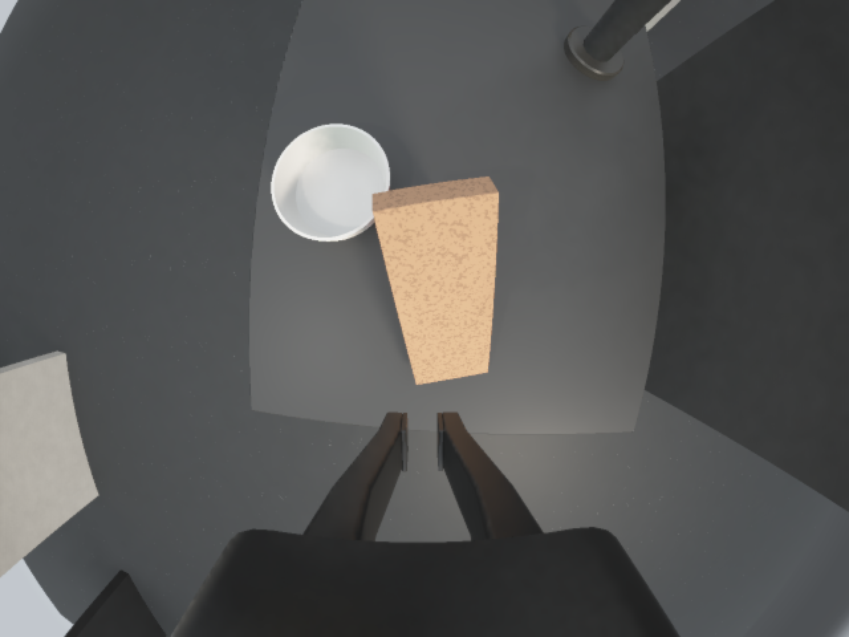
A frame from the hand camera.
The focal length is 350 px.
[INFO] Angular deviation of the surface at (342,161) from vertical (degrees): 90 deg
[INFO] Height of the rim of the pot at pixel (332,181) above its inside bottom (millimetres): 52 mm
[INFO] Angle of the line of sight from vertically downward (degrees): 8 deg
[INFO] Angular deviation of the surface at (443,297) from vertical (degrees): 47 deg
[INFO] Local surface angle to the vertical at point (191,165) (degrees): 90 deg
